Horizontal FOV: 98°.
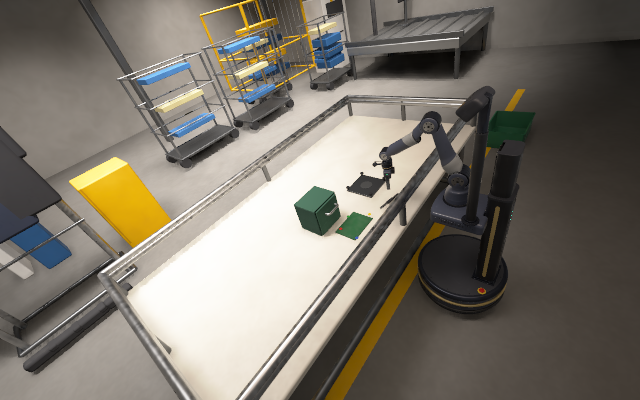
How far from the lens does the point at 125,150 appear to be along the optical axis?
21.706 ft

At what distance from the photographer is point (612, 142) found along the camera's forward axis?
2.997 meters

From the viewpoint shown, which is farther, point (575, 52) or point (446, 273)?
point (575, 52)

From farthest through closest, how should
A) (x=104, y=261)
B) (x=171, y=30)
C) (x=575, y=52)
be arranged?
(x=171, y=30), (x=575, y=52), (x=104, y=261)

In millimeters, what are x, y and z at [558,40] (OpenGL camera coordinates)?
(4631, 3097, -5438)

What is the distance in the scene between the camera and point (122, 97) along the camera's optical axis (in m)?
7.071

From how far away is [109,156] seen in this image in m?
6.547

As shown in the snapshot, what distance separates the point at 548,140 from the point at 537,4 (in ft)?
12.891

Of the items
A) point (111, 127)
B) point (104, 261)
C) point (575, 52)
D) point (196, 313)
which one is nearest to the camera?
point (196, 313)

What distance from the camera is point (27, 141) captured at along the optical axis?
19.707ft

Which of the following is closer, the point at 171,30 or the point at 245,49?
the point at 245,49

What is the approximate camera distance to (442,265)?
80.41 inches

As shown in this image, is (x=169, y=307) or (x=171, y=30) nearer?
(x=169, y=307)

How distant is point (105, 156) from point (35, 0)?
125.70 inches

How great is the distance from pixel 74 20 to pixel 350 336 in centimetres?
843.6

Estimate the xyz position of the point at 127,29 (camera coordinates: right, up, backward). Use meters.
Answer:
(-4.679, 4.144, -6.808)

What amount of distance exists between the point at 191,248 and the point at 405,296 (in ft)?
5.493

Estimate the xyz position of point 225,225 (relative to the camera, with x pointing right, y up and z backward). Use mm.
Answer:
(-740, -200, -2193)

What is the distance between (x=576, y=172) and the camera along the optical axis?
2.785 metres

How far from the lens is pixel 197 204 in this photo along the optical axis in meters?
2.071

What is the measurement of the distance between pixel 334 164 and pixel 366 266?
3.833 feet

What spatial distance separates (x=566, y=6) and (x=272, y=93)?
19.538 ft

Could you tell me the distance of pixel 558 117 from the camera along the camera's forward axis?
3.581 m
